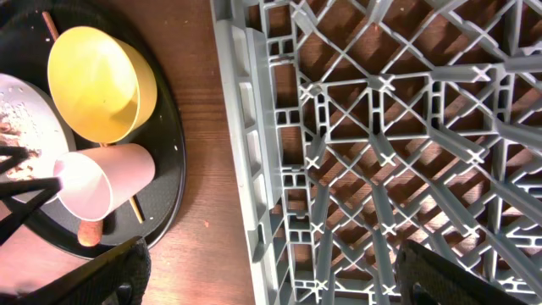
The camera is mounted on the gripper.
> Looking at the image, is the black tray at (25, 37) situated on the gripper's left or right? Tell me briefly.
From what I can see, left.
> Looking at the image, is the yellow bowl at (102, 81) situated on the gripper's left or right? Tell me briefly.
From what I can see, left.
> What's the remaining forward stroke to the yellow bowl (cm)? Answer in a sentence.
That'd be 27.4 cm.
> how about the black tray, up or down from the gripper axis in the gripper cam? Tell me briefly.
Up, as the camera sees it.
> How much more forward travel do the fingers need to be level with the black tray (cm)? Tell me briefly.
Close to 31.0 cm.
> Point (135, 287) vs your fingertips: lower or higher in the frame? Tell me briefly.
In the frame, point (135, 287) appears lower than the fingertips.
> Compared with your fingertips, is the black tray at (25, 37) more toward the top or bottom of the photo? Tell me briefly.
The black tray at (25, 37) is closer to the top edge than the fingertips.
